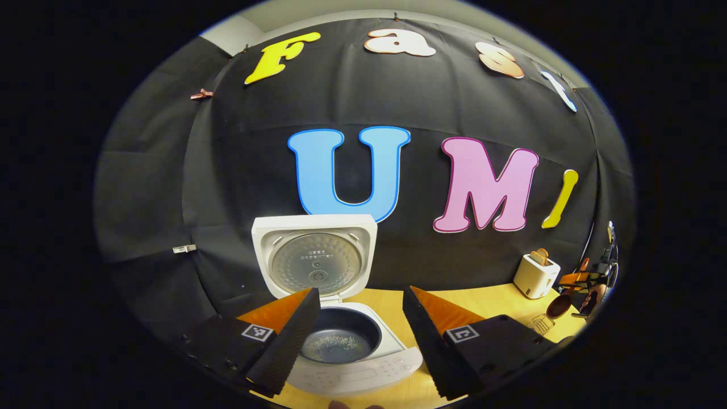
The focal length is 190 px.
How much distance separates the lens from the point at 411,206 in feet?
1.566

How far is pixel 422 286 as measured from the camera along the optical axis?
57.4 centimetres

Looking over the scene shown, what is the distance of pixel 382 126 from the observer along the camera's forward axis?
0.428m

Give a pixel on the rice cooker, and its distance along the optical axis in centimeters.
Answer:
(340,341), 35.1 centimeters

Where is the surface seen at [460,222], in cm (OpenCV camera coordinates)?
(28.0, 5.0, 46.6)

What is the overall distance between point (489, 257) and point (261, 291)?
0.953 metres

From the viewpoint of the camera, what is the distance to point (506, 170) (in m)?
0.395

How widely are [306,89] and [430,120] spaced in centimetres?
37.7

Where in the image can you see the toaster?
(535,276)

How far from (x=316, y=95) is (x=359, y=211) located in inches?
16.24

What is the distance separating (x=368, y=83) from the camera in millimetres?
402

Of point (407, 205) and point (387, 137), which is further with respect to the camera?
point (407, 205)

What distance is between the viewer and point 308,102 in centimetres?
43.2

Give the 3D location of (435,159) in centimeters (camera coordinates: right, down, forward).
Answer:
(19.3, -14.4, 43.5)

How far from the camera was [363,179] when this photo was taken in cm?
47.2

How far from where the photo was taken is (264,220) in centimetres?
29.4

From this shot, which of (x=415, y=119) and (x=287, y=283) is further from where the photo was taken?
(x=415, y=119)

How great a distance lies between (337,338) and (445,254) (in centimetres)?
42.7

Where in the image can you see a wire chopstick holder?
[540,323]

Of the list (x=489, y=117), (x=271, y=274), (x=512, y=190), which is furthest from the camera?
(x=512, y=190)
